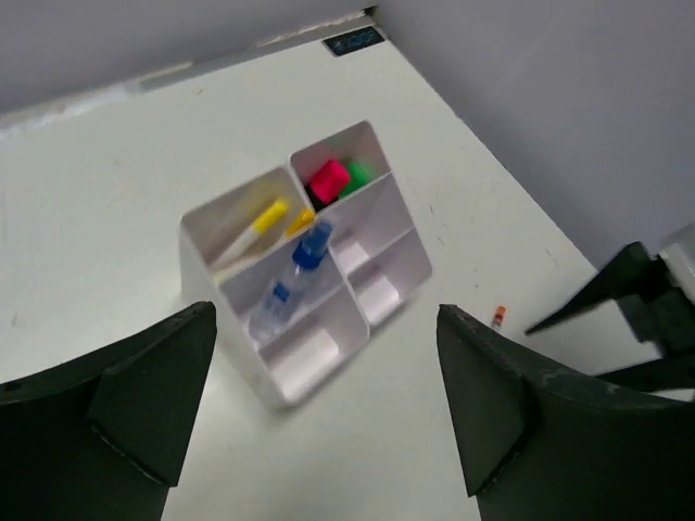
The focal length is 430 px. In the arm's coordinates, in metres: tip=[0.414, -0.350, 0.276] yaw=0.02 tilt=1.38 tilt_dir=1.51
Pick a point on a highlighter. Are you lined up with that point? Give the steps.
Highlighter: pixel (339, 179)
Going straight down, the gripper lands at: (227, 414)
Offset right in the picture ≈ 0.064 m
Offset up in the picture ≈ 0.195 m
Picture right, in the arm's axes = (cos(yaw), sin(yaw)) = (cos(0.02), sin(0.02)) = (1.000, 0.020)
Picture up, in the arm's axes = (-sin(yaw), cos(yaw)) = (-0.020, 1.000)
Move = offset right · picture right + offset up · picture up = 0.064 · (1.000, 0.020) + 0.195 · (-0.020, 1.000) = (0.060, 0.196) m
Target = tip + move = (0.414, -0.350) + (0.060, 0.196) = (0.474, -0.154) m
Length of the move = √(0.060² + 0.196²) = 0.205 m
Lined up (within 0.02 m)? 0.205 ≥ 0.02, so no
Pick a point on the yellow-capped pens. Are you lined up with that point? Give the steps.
Yellow-capped pens: pixel (254, 226)
Going straight down, the gripper lands at: (227, 414)
Offset right in the picture ≈ -0.005 m (measured parallel to the ground, though from here the point appears right of the landing spot)
Offset up in the picture ≈ 0.138 m
Picture right, in the arm's axes = (cos(yaw), sin(yaw)) = (cos(0.02), sin(0.02)) = (1.000, 0.020)
Picture up, in the arm's axes = (-sin(yaw), cos(yaw)) = (-0.020, 1.000)
Move = offset right · picture right + offset up · picture up = -0.005 · (1.000, 0.020) + 0.138 · (-0.020, 1.000) = (-0.008, 0.138) m
Target = tip + move = (0.414, -0.350) + (-0.008, 0.138) = (0.406, -0.212) m
Length of the move = √((-0.008)² + 0.138²) = 0.138 m
Lined up (within 0.02 m)? 0.138 ≥ 0.02, so no
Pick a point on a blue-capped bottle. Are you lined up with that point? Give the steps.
Blue-capped bottle: pixel (286, 294)
Going straight down, the gripper lands at: (227, 414)
Offset right in the picture ≈ 0.028 m
Offset up in the picture ≈ 0.086 m
Picture right, in the arm's axes = (cos(yaw), sin(yaw)) = (cos(0.02), sin(0.02)) = (1.000, 0.020)
Picture up, in the arm's axes = (-sin(yaw), cos(yaw)) = (-0.020, 1.000)
Move = offset right · picture right + offset up · picture up = 0.028 · (1.000, 0.020) + 0.086 · (-0.020, 1.000) = (0.026, 0.087) m
Target = tip + move = (0.414, -0.350) + (0.026, 0.087) = (0.440, -0.263) m
Length of the move = √(0.026² + 0.087²) = 0.091 m
Lined up (within 0.02 m)? 0.091 ≥ 0.02, so no
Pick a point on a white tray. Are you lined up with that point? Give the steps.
White tray: pixel (197, 271)
Going straight down, the gripper lands at: (227, 414)
Offset right in the picture ≈ -0.044 m
Offset up in the picture ≈ 0.080 m
Picture right, in the arm's axes = (cos(yaw), sin(yaw)) = (cos(0.02), sin(0.02)) = (1.000, 0.020)
Picture up, in the arm's axes = (-sin(yaw), cos(yaw)) = (-0.020, 1.000)
Move = offset right · picture right + offset up · picture up = -0.044 · (1.000, 0.020) + 0.080 · (-0.020, 1.000) = (-0.046, 0.079) m
Target = tip + move = (0.414, -0.350) + (-0.046, 0.079) = (0.368, -0.271) m
Length of the move = √((-0.046)² + 0.079²) = 0.091 m
Lined up (within 0.02 m)? 0.091 ≥ 0.02, so no
